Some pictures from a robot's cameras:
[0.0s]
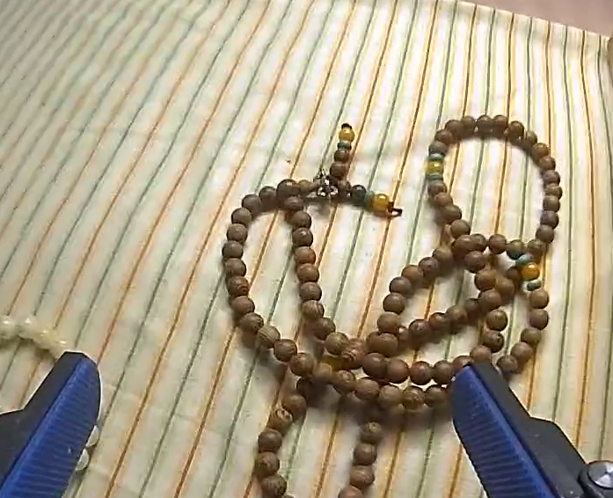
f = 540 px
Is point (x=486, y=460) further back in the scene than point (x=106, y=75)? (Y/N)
N.

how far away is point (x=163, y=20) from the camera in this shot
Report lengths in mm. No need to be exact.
223 mm.

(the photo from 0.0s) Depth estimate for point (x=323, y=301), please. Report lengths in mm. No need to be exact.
163 mm.

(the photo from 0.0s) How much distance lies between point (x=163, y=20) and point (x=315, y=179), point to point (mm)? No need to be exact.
111 mm.

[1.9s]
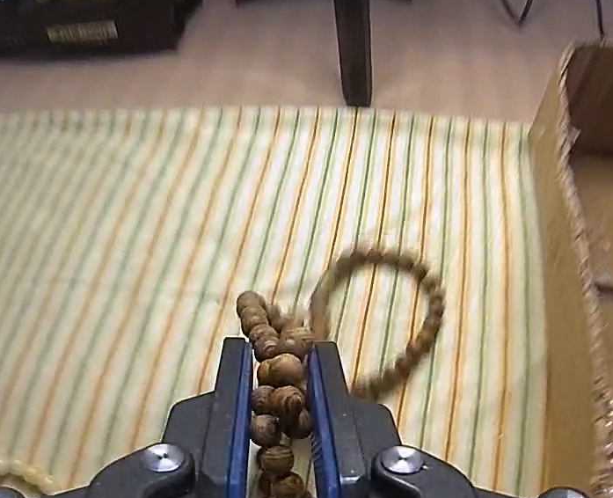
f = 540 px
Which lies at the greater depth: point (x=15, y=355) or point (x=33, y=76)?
Point (x=33, y=76).

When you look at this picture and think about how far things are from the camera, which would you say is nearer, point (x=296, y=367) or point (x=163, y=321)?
Point (x=296, y=367).

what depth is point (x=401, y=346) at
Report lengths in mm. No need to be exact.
197 mm.

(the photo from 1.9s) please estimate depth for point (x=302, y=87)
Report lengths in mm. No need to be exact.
282 mm.

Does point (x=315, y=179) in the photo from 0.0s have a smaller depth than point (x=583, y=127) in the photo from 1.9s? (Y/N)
Y.

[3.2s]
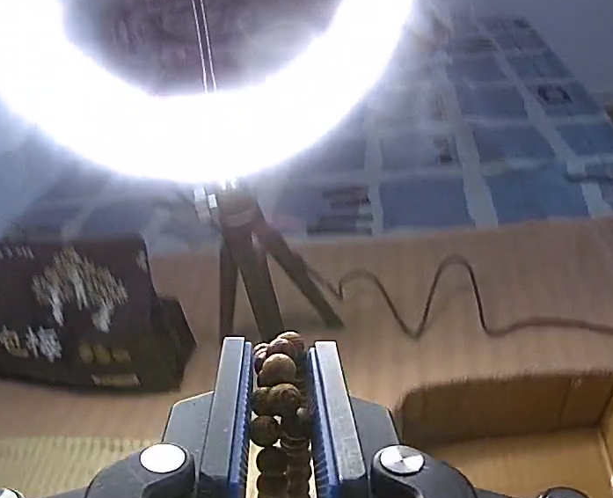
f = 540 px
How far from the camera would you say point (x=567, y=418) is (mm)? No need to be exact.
351 mm.

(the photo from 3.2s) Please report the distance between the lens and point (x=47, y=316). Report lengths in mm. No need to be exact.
453 mm.

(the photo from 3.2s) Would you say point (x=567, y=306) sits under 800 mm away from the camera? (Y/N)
Y.

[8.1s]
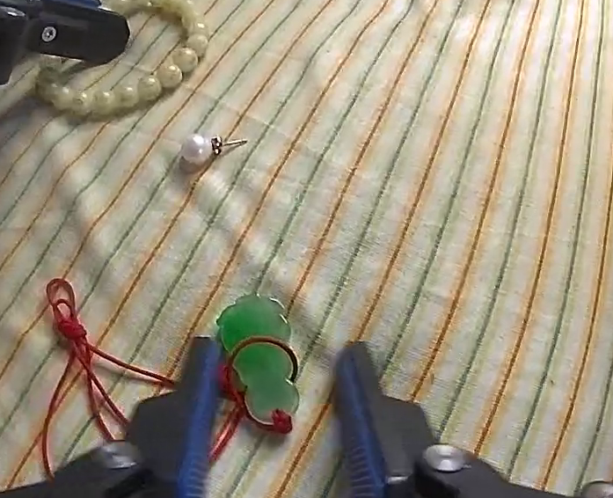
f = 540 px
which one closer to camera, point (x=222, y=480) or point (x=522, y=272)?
Point (x=222, y=480).

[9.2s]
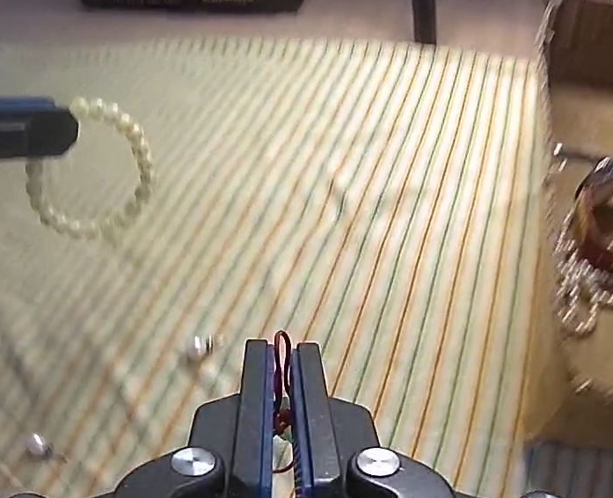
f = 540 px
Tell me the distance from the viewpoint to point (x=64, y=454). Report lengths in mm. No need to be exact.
200 mm.

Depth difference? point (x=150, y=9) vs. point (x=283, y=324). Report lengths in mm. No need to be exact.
208 mm.

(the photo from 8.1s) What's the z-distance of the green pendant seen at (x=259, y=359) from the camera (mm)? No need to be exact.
121 mm.

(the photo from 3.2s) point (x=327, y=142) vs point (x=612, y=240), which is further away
Point (x=327, y=142).

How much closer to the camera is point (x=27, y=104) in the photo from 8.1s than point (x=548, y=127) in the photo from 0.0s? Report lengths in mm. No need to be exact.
40 mm.

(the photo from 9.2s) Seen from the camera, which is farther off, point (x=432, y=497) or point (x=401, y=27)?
Point (x=401, y=27).

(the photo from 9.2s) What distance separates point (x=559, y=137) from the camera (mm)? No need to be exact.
280 mm.

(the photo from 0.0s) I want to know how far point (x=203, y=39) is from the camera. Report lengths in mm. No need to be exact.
215 mm.

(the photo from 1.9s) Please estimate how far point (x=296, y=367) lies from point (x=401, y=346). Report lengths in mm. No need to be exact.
81 mm.

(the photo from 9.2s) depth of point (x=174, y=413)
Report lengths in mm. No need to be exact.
210 mm.

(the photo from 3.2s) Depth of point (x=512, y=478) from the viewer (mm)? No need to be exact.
336 mm.

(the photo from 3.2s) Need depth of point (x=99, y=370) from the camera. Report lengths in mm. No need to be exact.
460 mm.

